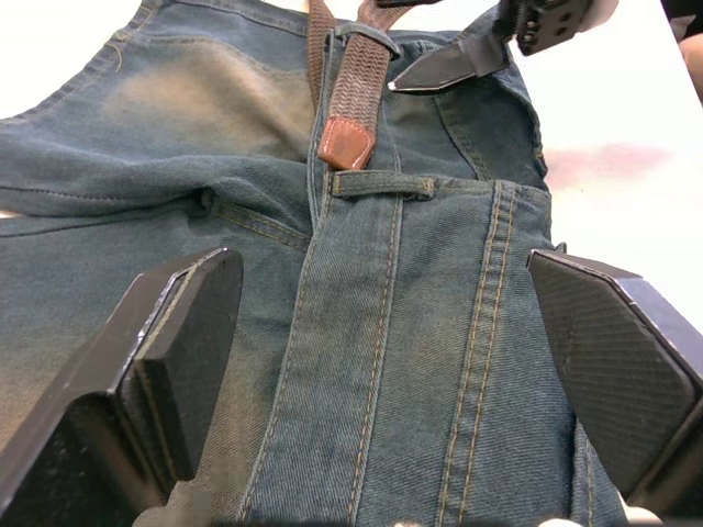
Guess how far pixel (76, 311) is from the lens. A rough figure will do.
8 in
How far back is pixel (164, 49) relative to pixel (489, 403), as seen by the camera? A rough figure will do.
4 in
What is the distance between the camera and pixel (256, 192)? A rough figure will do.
9 in
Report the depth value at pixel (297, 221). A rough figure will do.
9 in
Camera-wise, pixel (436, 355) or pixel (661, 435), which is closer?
pixel (661, 435)
